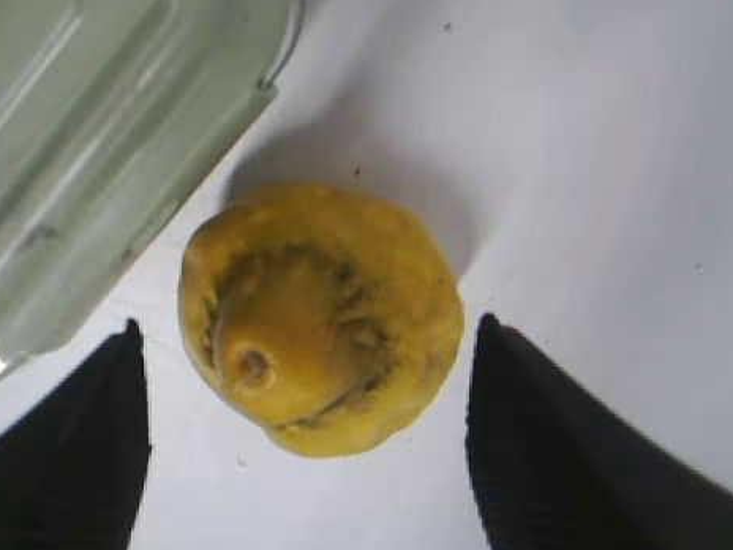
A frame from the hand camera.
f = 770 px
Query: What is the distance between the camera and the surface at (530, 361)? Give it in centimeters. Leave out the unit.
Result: 10.8
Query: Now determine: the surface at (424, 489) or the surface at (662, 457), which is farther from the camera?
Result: surface at (424, 489)
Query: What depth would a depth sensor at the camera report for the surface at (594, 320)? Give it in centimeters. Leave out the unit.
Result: 23.7
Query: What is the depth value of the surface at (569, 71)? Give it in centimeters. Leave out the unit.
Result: 21.1
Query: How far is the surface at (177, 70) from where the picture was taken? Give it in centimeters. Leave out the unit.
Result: 15.2
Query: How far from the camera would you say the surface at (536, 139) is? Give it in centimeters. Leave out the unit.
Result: 21.8
